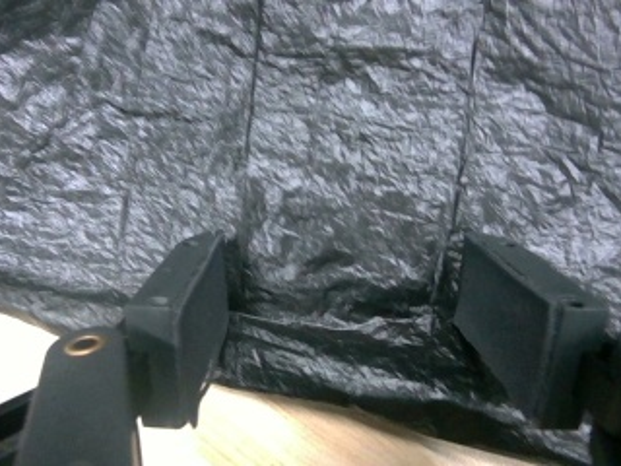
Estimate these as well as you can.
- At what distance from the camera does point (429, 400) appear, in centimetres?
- 9.8 centimetres.
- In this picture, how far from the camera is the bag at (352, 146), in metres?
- 0.119 metres.
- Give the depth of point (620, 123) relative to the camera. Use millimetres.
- 117 millimetres.
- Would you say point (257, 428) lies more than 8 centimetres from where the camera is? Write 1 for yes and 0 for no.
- 1
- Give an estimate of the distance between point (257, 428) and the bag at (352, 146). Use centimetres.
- 7.8 centimetres.
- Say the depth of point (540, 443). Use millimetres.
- 96 millimetres.
